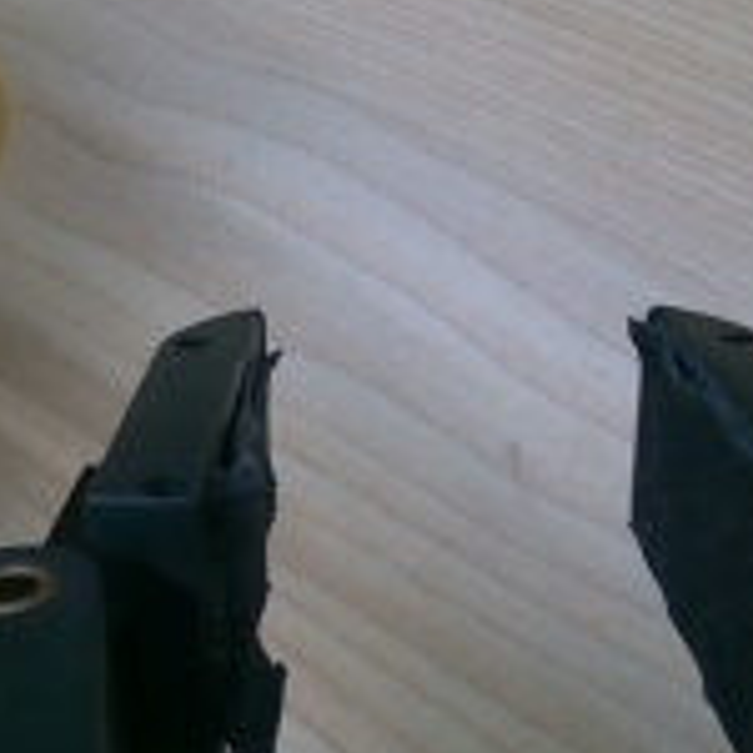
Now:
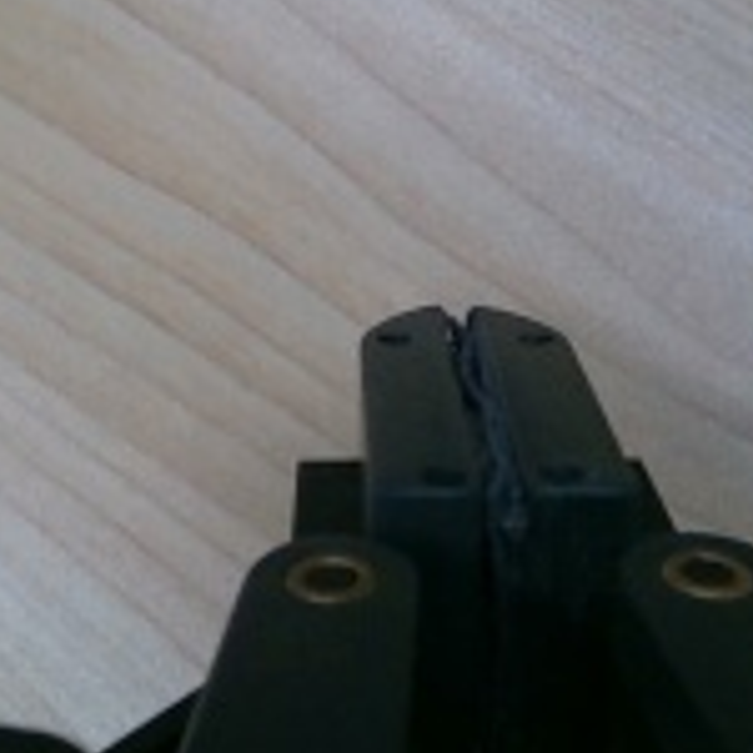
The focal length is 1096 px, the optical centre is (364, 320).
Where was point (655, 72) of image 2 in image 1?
[728, 256]
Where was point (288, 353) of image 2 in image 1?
[429, 489]
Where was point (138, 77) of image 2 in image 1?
[295, 272]
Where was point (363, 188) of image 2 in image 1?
[488, 353]
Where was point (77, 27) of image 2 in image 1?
[245, 235]
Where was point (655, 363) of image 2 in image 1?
out of view
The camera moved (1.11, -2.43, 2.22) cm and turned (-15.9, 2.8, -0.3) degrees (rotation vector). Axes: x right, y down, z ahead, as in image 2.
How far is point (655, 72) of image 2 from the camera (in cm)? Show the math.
Same point in image 1: (728, 256)
Lens distortion: small
Corrected for the turn = (728, 256) rotated by (15.9, -2.8, 0.3) degrees = (689, -57)
Parallax in y = -57 − 72 = -129 px
Pixels from centre = -57 − 320 = -377 px
Depth = (focal length × move down − pixels from centre × move ahead) / parallax = (1096 × (-2.43) − (-377) × 2.22) / (-129) = (-2663.28 − (-836.94)) / (-129) = -1826.34 / (-129) = 14.2 cm
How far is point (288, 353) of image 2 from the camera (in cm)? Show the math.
Same point in image 1: (429, 489)
Lens distortion: small
Corrected for the turn = (429, 489) rotated by (15.9, -2.8, 0.3) degrees = (375, 183)
Parallax in y = 183 − 353 = -170 px
Pixels from centre = 183 − 320 = -137 px
Depth = (focal length × move down − pixels from centre × move ahead) / parallax = (1096 × (-2.43) − (-137) × 2.22) / (-170) = (-2663.28 − (-304.14)) / (-170) = -2359.14 / (-170) = 13.9 cm
